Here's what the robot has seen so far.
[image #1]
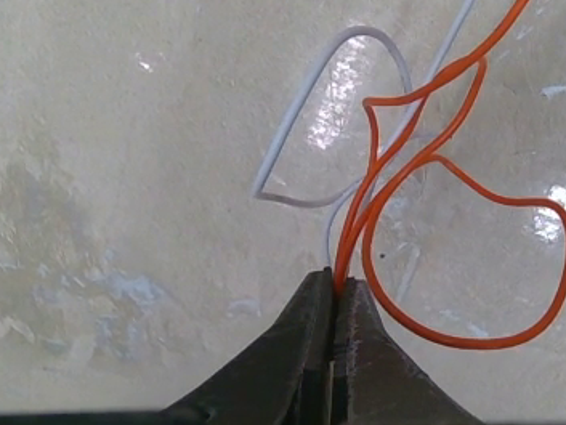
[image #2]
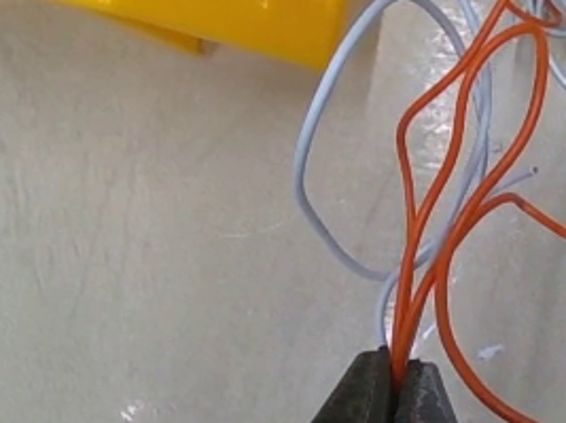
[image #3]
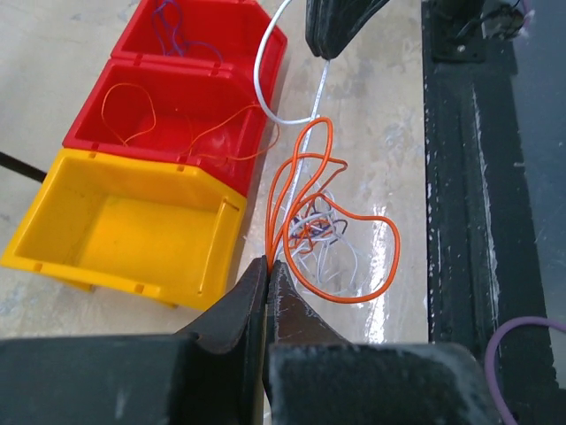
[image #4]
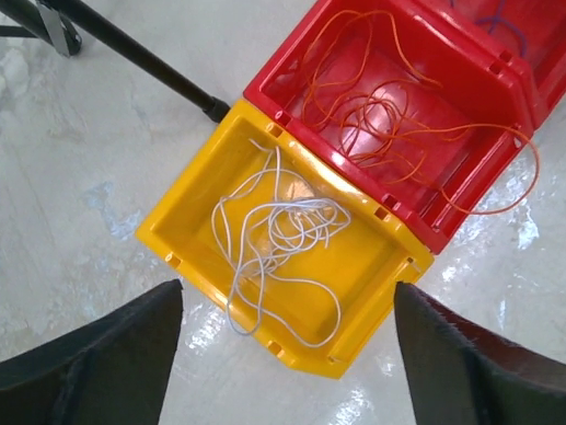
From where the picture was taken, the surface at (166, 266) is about 37.3cm away.
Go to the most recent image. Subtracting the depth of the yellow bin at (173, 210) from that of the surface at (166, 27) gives 8.6cm.
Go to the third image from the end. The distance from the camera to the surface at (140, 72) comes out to 28.5cm.
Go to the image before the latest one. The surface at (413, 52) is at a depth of 48.4cm.
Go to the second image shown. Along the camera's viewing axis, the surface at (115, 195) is 28.8cm out.
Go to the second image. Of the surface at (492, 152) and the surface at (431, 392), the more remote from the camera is the surface at (492, 152).
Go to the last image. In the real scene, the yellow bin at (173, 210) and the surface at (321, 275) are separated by 13.2cm, point to point.
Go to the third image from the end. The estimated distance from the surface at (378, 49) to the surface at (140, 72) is 8.0cm.
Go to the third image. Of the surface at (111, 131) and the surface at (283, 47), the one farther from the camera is the surface at (283, 47).
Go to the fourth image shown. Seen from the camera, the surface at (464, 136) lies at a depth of 34.1cm.
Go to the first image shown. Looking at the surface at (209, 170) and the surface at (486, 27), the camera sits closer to the surface at (486, 27).
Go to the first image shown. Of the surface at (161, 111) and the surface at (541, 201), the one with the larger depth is the surface at (161, 111).
